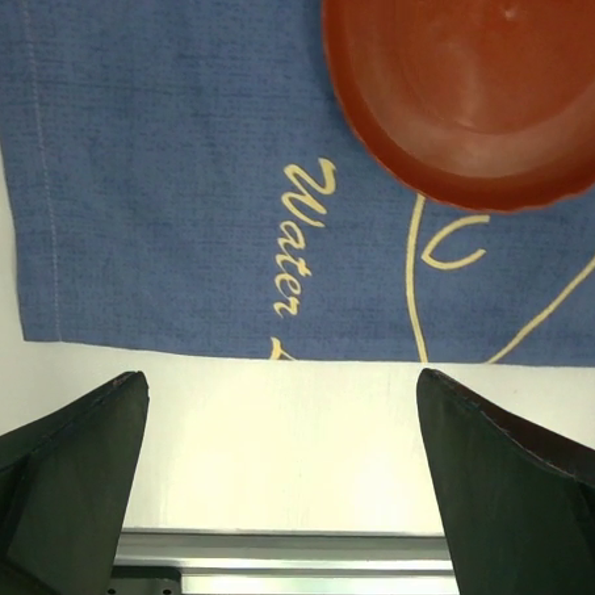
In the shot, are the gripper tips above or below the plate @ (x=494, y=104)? Below.
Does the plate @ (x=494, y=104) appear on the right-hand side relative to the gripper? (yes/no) Yes.
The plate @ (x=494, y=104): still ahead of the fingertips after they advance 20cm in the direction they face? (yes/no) No.
